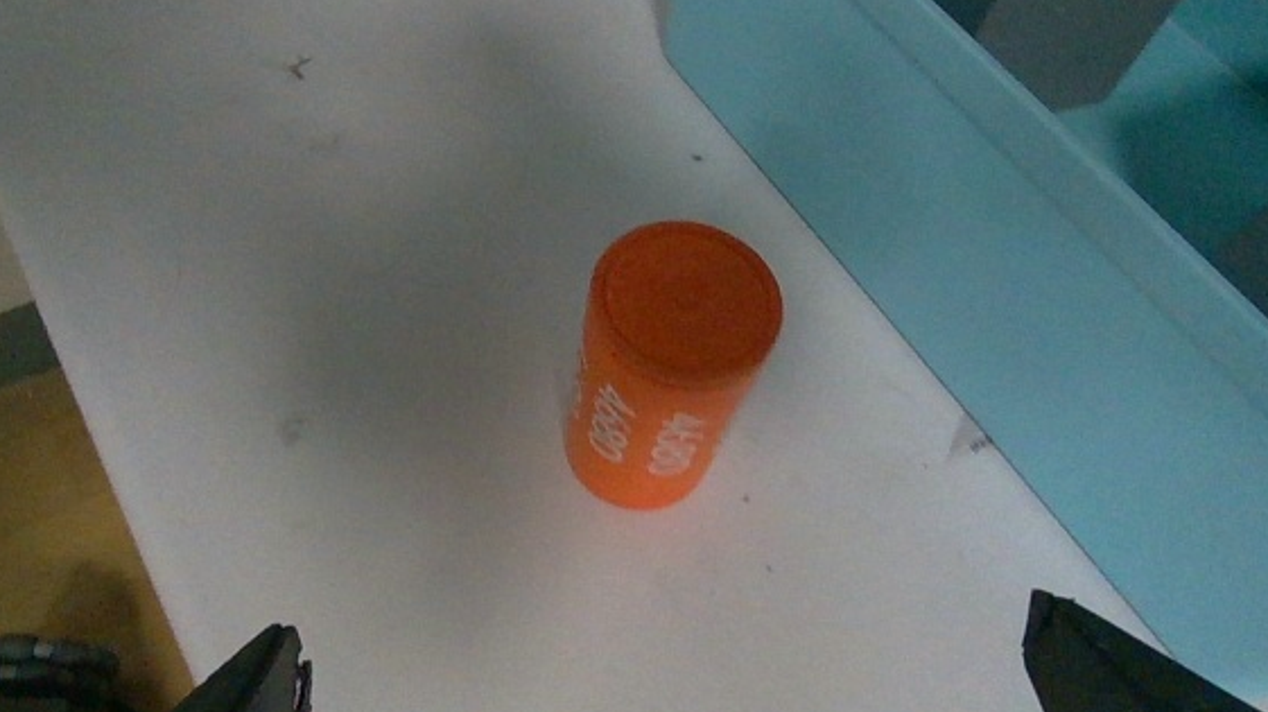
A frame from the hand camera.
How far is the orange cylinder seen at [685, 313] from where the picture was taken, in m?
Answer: It's roughly 0.207 m from the lens.
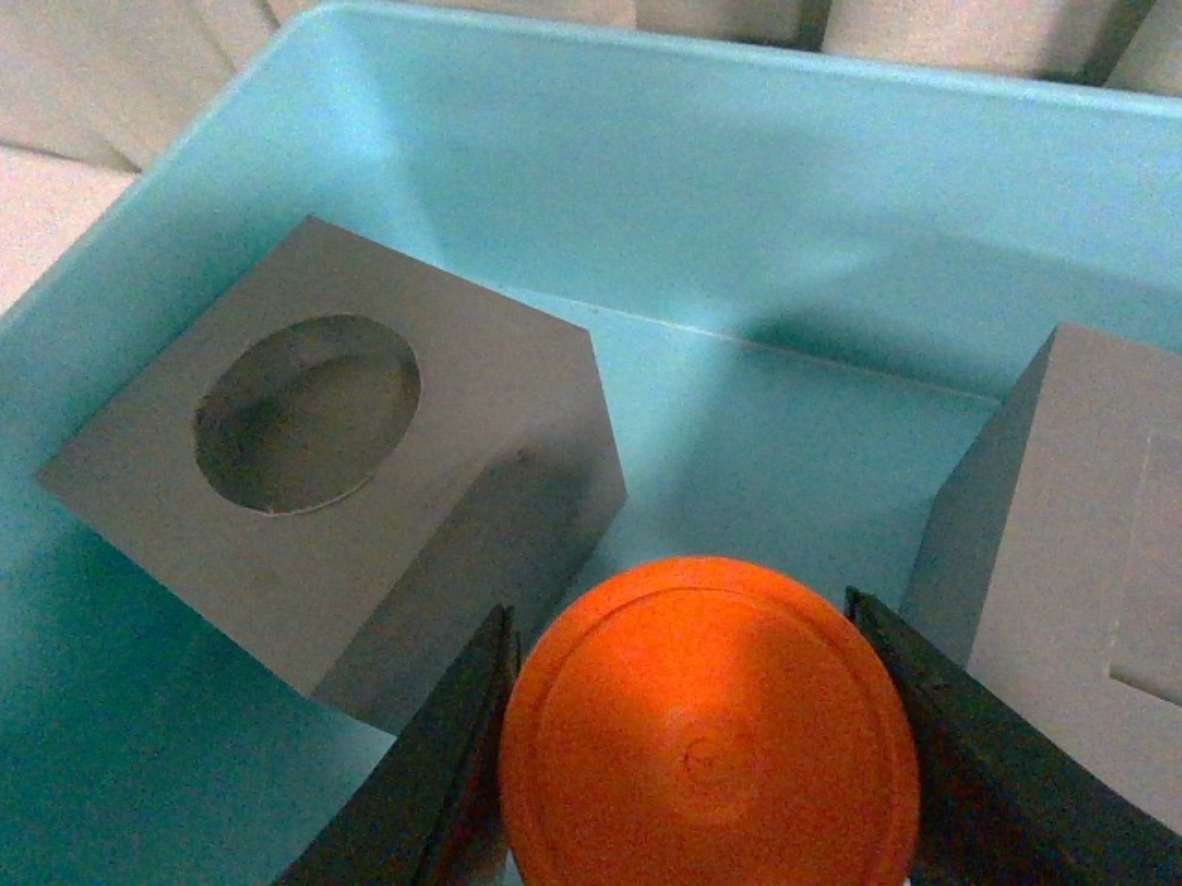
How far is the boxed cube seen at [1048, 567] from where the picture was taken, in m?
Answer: It's roughly 0.114 m from the lens.
